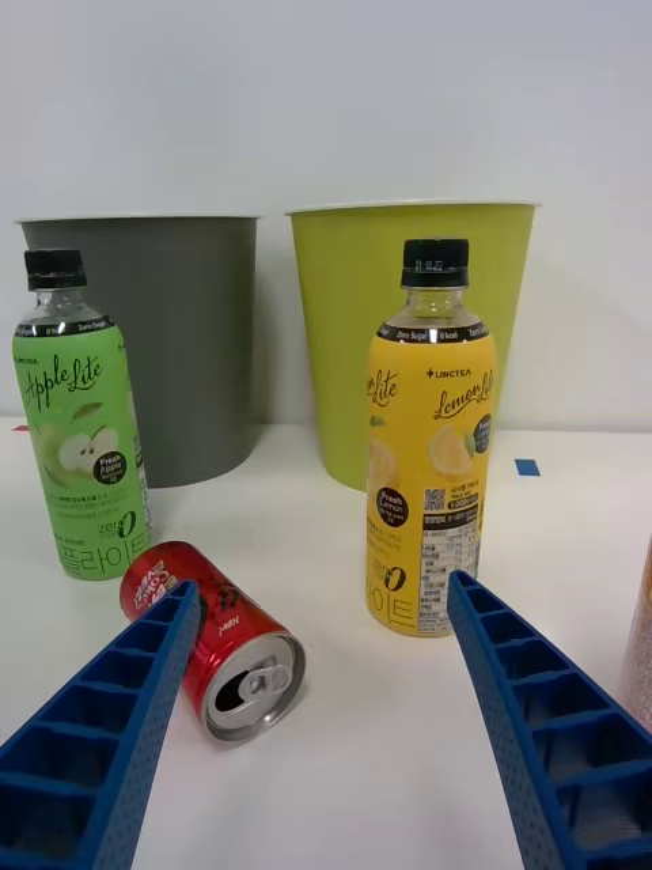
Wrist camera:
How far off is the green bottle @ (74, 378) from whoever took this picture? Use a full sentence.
In camera coordinates, the green bottle @ (74, 378) has a depth of 29.1 cm.
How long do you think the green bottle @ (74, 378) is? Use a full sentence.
The longest visible dimension of the green bottle @ (74, 378) is 20.3 cm.
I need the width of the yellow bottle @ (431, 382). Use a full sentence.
To fit around the yellow bottle @ (431, 382), the fingers should spread 5.9 cm.
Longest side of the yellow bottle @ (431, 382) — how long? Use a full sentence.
From one end to the other, the yellow bottle @ (431, 382) is roughly 20.4 cm.
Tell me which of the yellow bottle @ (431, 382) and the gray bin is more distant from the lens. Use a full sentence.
Of the yellow bottle @ (431, 382) and the gray bin, the one with the larger depth is the gray bin.
